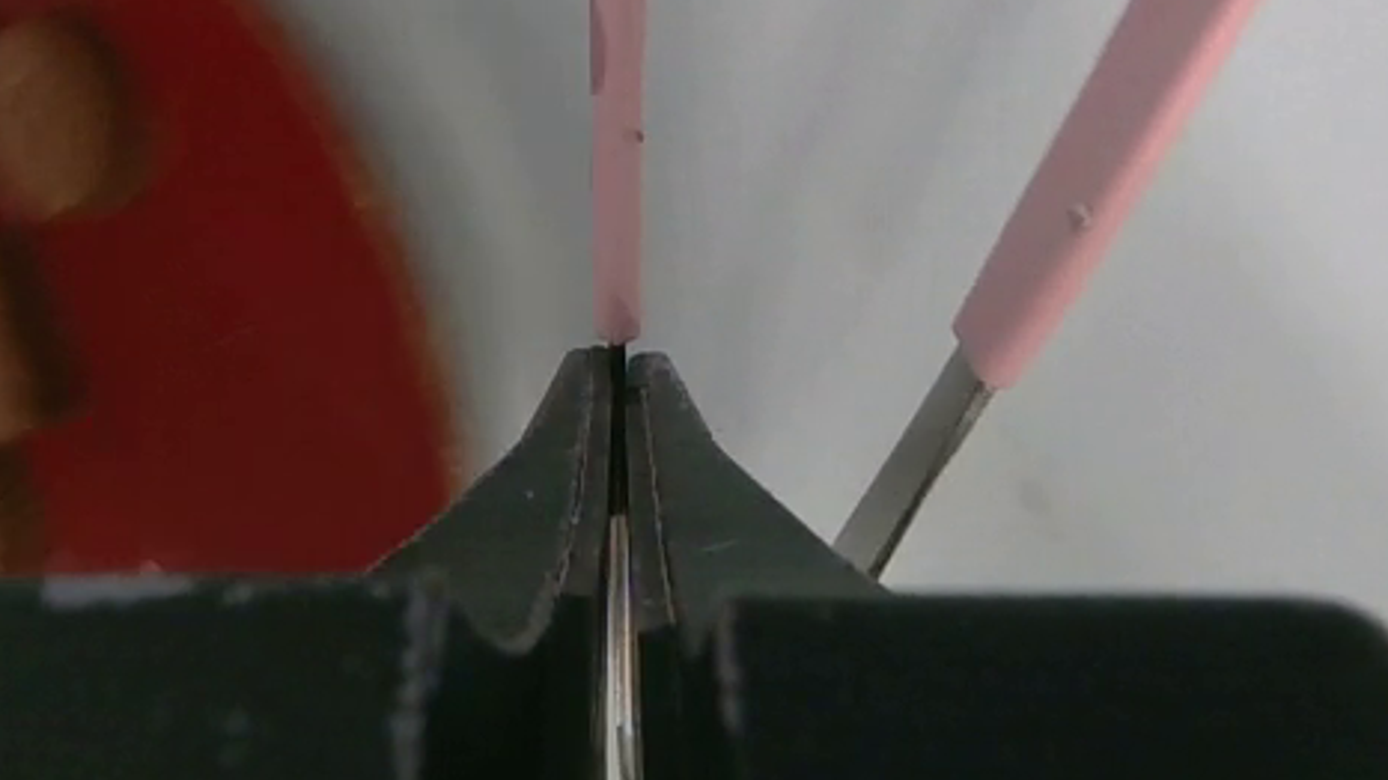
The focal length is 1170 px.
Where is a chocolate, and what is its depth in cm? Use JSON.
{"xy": [43, 96], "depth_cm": 19.0}
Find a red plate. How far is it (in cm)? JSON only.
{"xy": [263, 430], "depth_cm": 21.5}
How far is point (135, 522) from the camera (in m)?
0.224
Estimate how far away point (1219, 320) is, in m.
0.190
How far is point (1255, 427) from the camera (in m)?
0.194
